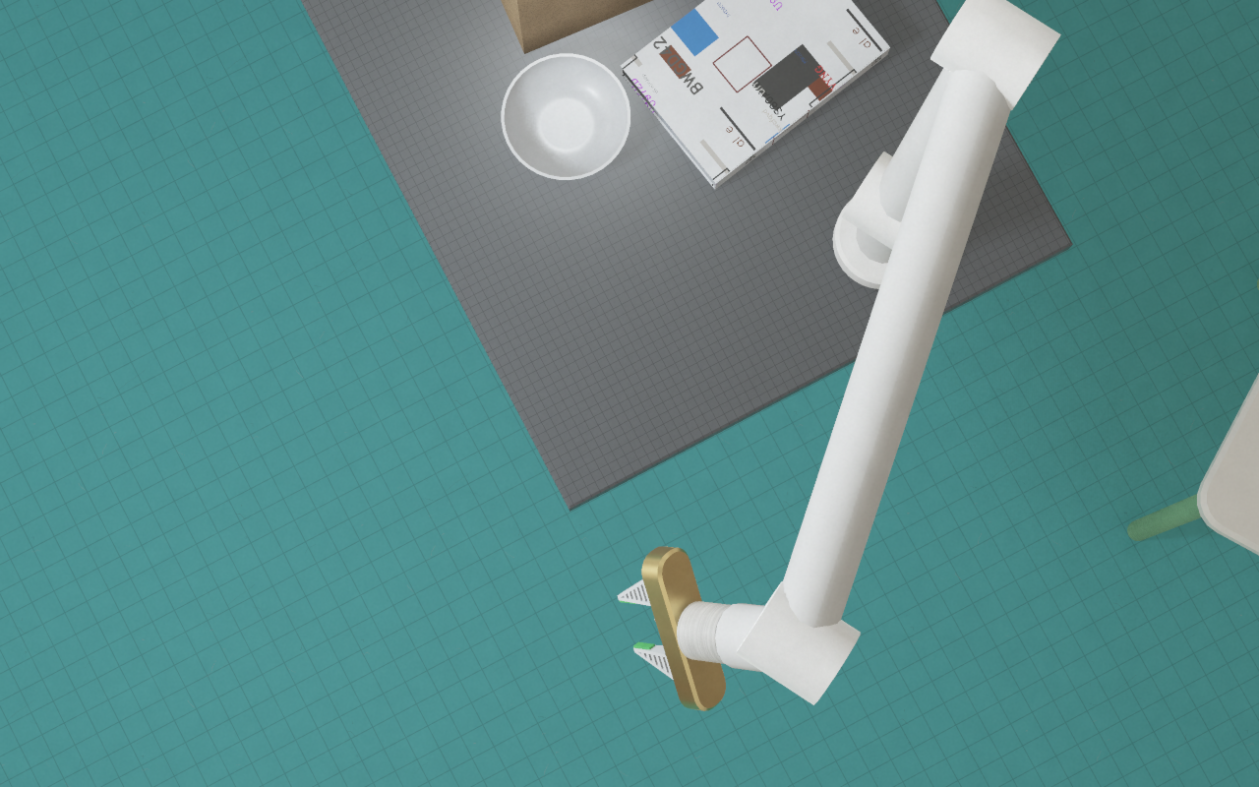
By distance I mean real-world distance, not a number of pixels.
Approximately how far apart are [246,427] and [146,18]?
58.2cm

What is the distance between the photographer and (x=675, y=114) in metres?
2.592

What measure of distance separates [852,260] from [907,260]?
39.3 centimetres

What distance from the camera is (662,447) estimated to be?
257.7cm

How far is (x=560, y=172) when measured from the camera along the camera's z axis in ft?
8.515

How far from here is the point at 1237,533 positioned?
302.9 centimetres

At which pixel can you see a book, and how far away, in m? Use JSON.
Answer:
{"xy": [749, 74], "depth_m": 2.598}

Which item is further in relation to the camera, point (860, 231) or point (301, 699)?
point (301, 699)

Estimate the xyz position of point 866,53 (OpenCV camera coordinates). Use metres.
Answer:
(0.235, -0.338, 2.601)

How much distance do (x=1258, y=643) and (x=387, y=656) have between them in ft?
3.790

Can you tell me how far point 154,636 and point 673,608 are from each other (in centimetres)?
134.2

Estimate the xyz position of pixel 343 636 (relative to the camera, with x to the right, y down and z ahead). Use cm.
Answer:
(-37.9, 32.2, 346.7)

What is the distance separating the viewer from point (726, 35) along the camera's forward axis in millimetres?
2603

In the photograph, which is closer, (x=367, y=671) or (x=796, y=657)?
(x=796, y=657)

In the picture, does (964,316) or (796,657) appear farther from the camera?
(964,316)

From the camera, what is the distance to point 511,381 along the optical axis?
258.5cm

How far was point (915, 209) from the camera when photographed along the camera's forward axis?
7.136 feet

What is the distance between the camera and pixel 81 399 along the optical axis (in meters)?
3.508
